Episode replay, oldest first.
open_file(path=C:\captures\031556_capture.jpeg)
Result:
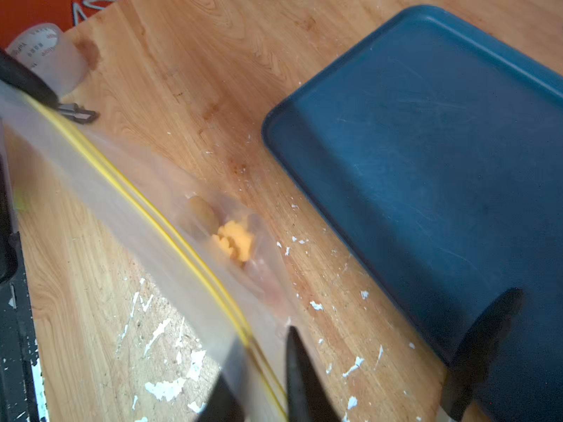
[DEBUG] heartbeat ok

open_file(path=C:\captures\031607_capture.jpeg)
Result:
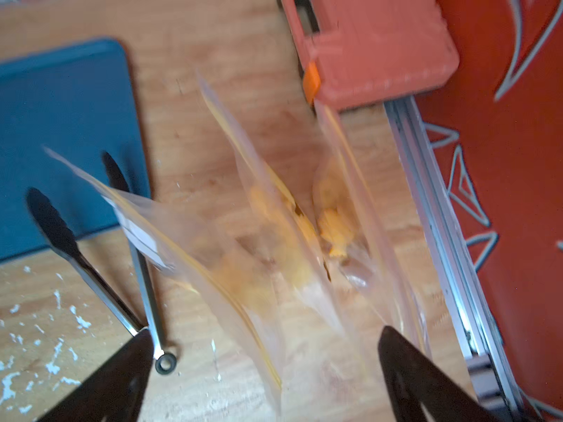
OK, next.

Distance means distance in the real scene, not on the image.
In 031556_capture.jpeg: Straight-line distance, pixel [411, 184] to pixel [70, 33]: fifty-nine centimetres.
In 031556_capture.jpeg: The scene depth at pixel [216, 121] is thirty centimetres.
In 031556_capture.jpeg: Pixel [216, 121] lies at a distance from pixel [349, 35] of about twenty-one centimetres.
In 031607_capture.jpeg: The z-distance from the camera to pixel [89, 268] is twenty-seven centimetres.
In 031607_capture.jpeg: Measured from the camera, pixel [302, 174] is thirty-three centimetres away.
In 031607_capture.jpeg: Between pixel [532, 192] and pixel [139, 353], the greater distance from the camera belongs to pixel [532, 192].
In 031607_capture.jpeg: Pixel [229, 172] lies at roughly thirty-two centimetres from the camera.
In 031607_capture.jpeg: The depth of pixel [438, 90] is thirty-five centimetres.
